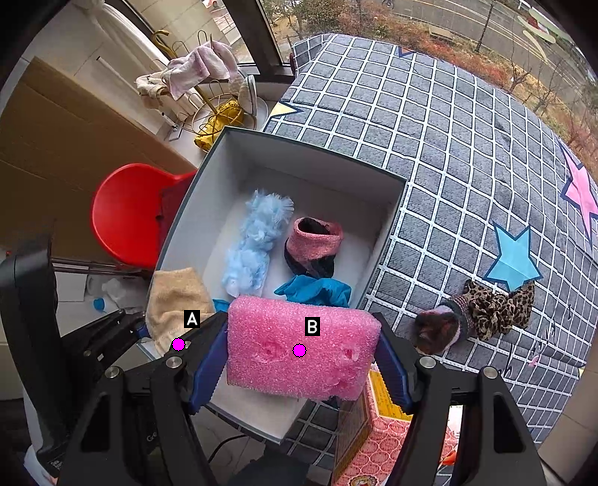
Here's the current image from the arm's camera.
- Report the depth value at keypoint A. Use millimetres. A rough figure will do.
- 81 mm
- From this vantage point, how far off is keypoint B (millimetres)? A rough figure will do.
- 99 mm
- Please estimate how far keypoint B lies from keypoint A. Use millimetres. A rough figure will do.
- 54 mm
